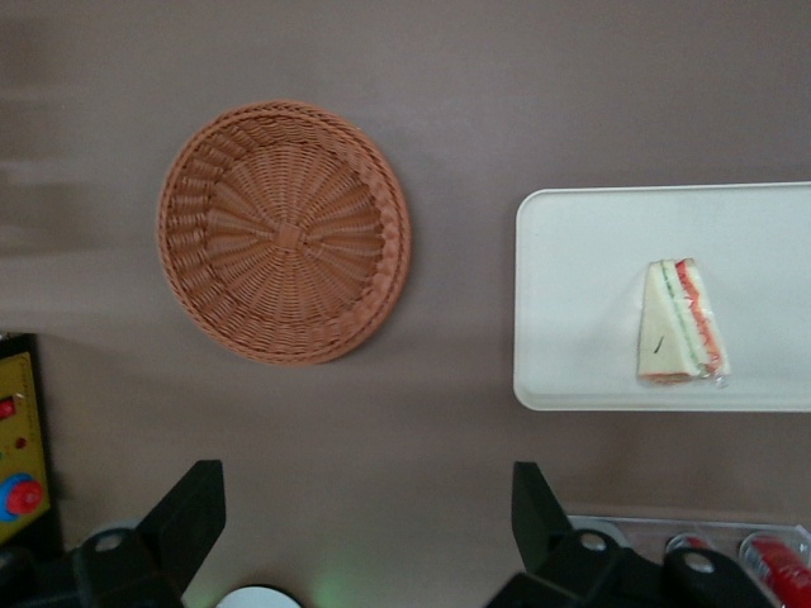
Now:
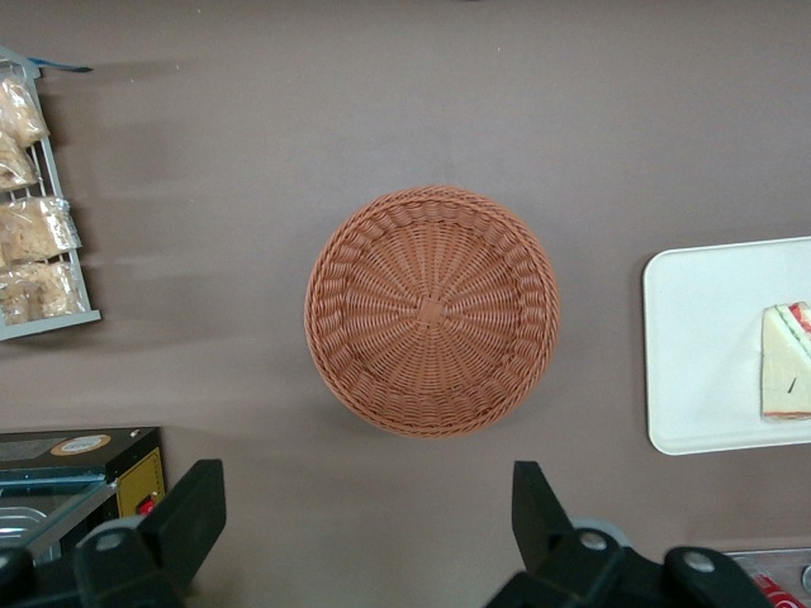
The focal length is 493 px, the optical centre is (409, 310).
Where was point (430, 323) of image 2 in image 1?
[288, 249]
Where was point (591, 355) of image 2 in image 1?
[458, 297]
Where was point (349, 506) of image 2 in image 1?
[212, 428]
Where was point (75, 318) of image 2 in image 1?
out of view
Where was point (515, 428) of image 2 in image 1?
[377, 367]
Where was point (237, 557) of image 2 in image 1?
[107, 467]
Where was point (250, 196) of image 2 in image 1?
[119, 106]
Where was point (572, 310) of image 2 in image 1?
[440, 248]
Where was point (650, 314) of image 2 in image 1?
[523, 259]
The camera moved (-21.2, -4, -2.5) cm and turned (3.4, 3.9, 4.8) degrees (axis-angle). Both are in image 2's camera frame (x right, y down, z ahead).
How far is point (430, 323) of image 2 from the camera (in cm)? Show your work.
Same point in image 1: (288, 249)
Lens distortion: small
Without the rotation = (288, 249) rotated by (-3.4, -3.9, -4.8) degrees = (249, 289)
Parallax in x = 249 − 430 = -181 px
Pixels from centre = 249 − 409 = -160 px
Depth = (focal length × move right − pixels from centre × move ahead) / parallax = (493 × (-21.2) − (-160) × (-2.5)) / (-181) = (-10451.6 − 400) / (-181) = -10851.6 / (-181) = 60.0 cm
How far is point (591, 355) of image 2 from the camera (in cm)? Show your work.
Same point in image 1: (458, 297)
Lens distortion: small
Without the rotation = (458, 297) rotated by (-3.4, -3.9, -4.8) degrees = (424, 324)
Parallax in x = 424 − 591 = -167 px
Pixels from centre = 424 − 409 = 15 px
Depth = (focal length × move right − pixels from centre × move ahead) / parallax = (493 × (-21.2) − 15 × (-2.5)) / (-167) = (-10451.6 − (-37.5)) / (-167) = -10414.1 / (-167) = 62.4 cm
